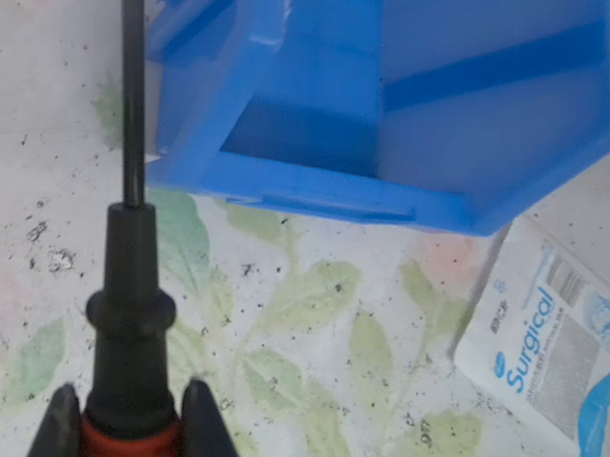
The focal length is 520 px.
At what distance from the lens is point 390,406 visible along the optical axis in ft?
1.031

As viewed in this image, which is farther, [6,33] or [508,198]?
[508,198]

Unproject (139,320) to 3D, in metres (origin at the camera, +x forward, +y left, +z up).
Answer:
(0.076, 0.024, -0.013)

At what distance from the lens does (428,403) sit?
12.90 inches

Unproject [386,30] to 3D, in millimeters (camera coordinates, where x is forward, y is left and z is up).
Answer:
(310, -44, 104)

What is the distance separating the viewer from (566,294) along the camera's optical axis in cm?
37.7

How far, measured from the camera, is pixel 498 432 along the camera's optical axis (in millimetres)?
354

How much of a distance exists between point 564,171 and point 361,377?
0.132 meters

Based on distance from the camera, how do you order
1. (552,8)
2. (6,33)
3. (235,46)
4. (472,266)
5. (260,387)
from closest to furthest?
(235,46), (6,33), (552,8), (260,387), (472,266)

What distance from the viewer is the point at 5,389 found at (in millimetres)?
206

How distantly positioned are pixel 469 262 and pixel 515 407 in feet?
0.239

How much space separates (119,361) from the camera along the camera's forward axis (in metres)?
0.076

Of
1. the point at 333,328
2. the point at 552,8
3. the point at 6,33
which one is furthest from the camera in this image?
the point at 333,328

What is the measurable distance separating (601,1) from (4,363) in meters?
0.264

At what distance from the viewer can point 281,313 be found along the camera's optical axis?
279mm

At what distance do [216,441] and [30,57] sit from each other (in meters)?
0.194

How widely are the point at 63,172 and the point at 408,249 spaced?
191mm

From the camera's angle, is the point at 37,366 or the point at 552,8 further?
the point at 552,8

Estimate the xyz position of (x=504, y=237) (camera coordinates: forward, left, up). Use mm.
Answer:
(354, -105, -1)

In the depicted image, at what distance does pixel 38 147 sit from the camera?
20.9cm

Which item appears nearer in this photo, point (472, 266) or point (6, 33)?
point (6, 33)

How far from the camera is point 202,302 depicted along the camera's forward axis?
0.838 ft

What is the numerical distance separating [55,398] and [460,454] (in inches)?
11.65
